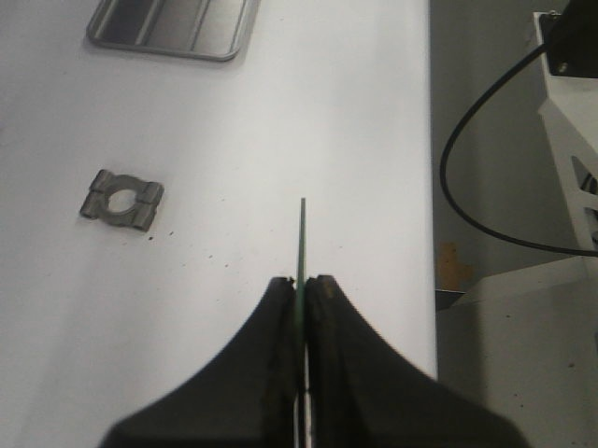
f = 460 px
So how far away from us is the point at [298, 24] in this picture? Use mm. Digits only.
463
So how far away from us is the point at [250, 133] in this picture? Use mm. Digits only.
397
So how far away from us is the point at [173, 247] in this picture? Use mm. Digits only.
343
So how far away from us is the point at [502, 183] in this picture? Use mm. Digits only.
1262
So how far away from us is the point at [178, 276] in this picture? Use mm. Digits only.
332
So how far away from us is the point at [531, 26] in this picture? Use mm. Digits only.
478
